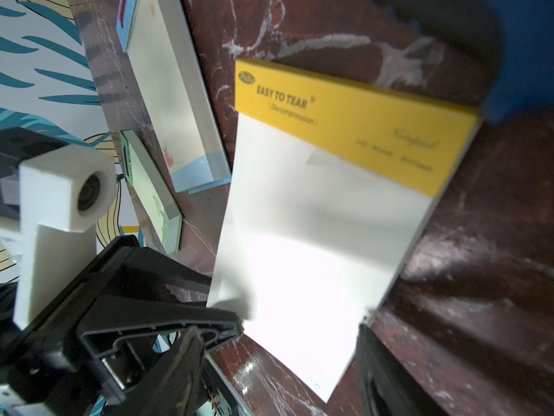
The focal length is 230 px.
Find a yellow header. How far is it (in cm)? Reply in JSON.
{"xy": [402, 135], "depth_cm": 7.0}
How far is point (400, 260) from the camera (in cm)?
8.7
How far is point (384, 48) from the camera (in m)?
0.074
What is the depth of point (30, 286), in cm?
11.0
